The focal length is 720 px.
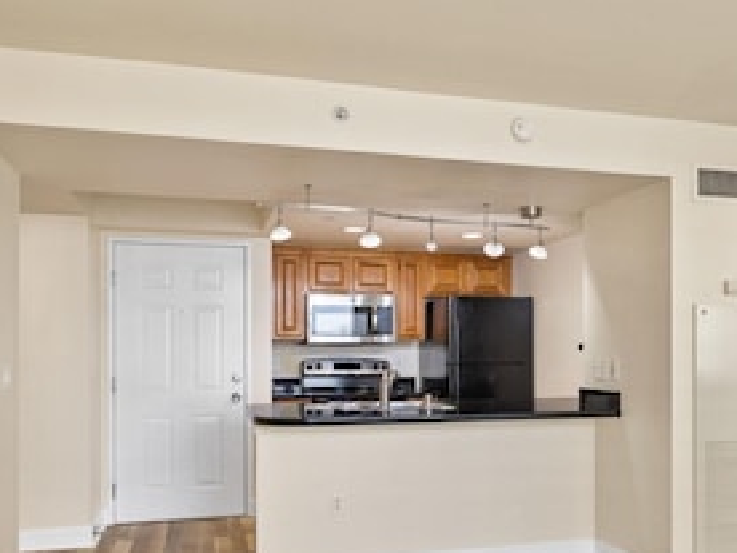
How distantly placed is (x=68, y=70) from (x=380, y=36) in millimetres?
1284

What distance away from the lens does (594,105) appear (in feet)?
11.8

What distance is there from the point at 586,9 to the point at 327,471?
8.62 feet

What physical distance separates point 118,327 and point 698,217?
13.2ft

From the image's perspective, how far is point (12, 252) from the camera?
362cm

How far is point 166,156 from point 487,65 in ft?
5.00

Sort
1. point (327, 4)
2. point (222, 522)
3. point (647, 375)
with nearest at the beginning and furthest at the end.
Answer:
1. point (327, 4)
2. point (647, 375)
3. point (222, 522)

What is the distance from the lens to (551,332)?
6701 mm

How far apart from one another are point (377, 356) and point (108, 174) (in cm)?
386

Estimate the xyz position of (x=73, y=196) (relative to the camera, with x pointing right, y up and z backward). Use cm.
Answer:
(-174, 44, -453)

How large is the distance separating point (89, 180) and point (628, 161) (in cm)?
285

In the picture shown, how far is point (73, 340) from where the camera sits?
4837 mm

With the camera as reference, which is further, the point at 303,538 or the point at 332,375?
the point at 332,375

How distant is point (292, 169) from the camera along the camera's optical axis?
3.72 meters

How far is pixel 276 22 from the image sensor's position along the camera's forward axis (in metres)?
2.80

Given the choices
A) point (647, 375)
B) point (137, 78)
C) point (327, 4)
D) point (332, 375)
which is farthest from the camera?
point (332, 375)

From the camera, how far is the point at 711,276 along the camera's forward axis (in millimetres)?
3730

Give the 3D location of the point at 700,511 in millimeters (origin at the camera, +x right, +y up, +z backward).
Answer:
(1770, -1250, -3547)

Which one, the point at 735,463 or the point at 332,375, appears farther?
the point at 332,375

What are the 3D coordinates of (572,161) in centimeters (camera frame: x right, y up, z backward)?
(104, 55, -362)

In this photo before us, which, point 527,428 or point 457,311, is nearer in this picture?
point 527,428

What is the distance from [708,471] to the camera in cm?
358

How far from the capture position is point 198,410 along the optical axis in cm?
552
